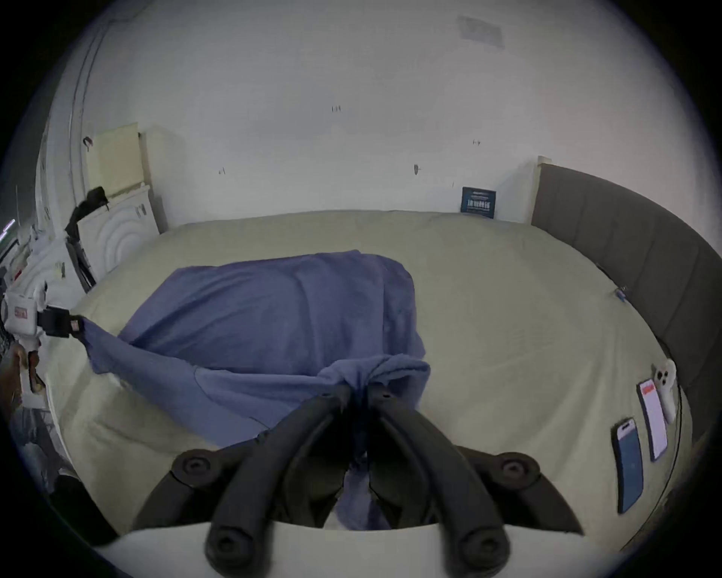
Q: Of the point at (523, 382) and the point at (522, 159), which is a longer way from the camera?
A. the point at (523, 382) B. the point at (522, 159)
A: B. the point at (522, 159)
Q: Of the point at (503, 147) and the point at (324, 289), which is a longer way from the camera?
A. the point at (503, 147) B. the point at (324, 289)
A: A. the point at (503, 147)
Q: Of the point at (394, 154) and the point at (401, 231), which is a longer way from the camera?
A. the point at (401, 231) B. the point at (394, 154)
A: B. the point at (394, 154)
Q: What's the range from the camera to the point at (384, 122)?
A. 708 millimetres B. 1384 millimetres
A: A. 708 millimetres
